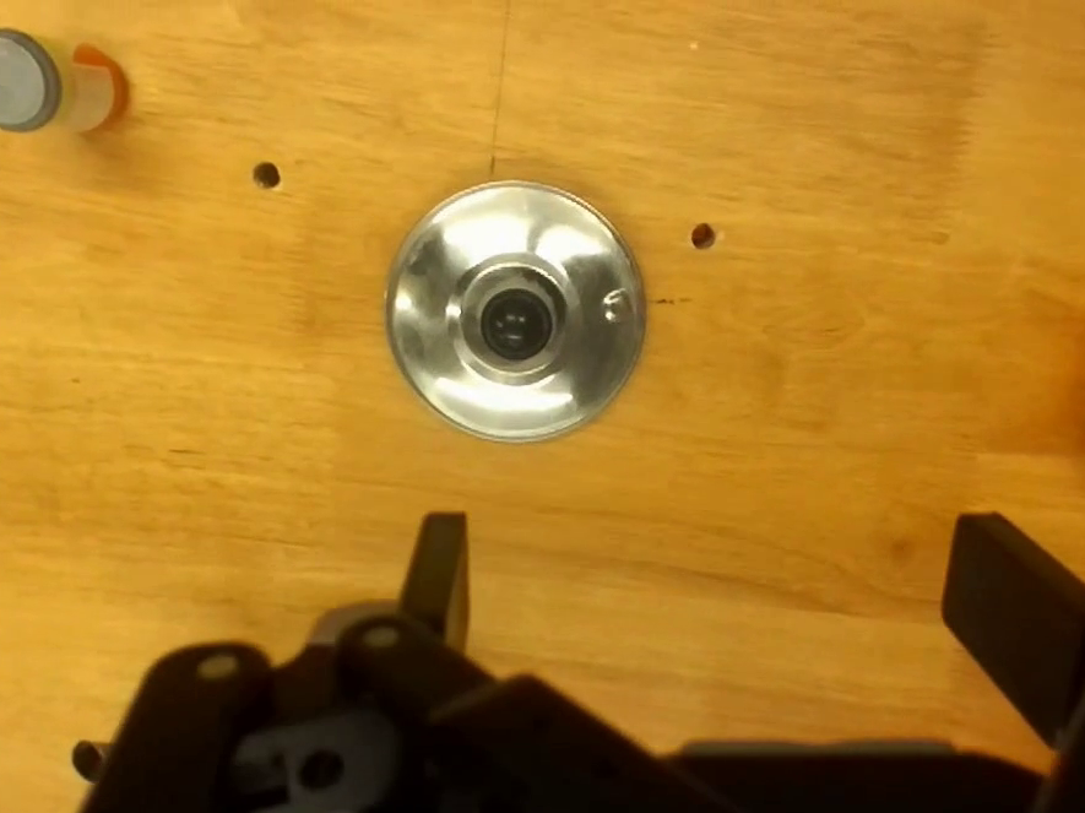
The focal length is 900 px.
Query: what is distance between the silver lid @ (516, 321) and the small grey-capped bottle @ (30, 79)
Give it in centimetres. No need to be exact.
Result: around 17 cm
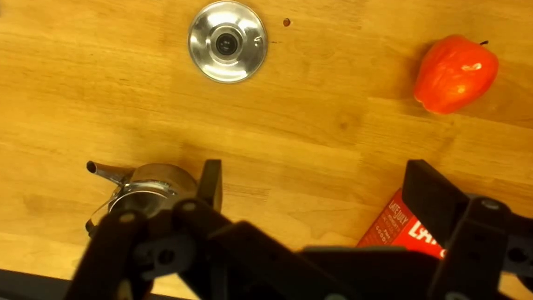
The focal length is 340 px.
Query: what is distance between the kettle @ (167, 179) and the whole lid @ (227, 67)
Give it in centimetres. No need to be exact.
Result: around 16 cm
